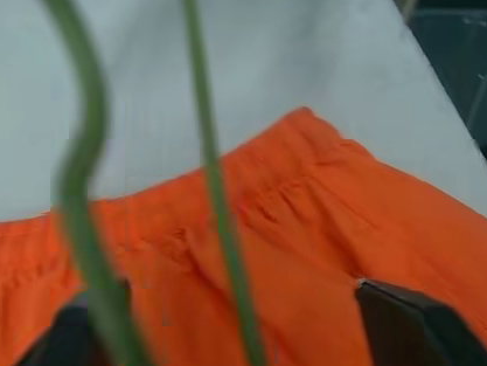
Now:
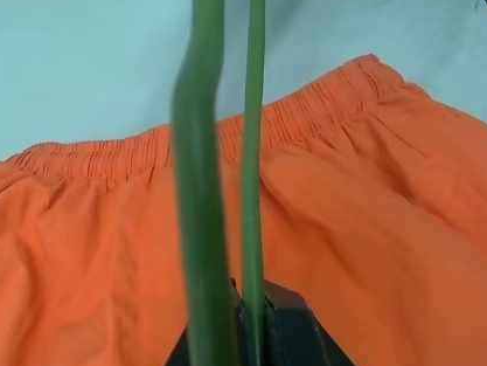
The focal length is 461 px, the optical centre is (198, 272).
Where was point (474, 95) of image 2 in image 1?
[412, 137]
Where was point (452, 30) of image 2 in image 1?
[380, 63]
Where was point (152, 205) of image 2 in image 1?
hidden
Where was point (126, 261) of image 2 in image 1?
out of view
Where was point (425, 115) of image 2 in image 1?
[369, 176]
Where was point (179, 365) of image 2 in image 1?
on the gripper
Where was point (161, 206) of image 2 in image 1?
hidden
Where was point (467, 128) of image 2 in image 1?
[416, 190]
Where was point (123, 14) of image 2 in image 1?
[15, 53]
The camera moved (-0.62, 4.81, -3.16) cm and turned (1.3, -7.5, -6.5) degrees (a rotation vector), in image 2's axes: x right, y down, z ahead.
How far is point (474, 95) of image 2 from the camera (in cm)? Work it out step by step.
Same point in image 1: (412, 137)
Lens distortion: too large to triangulate
Estimated depth ≈ 24.8 cm
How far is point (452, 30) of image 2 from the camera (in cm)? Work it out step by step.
Same point in image 1: (380, 63)
Lens distortion: too large to triangulate
Estimated depth ≈ 27.1 cm
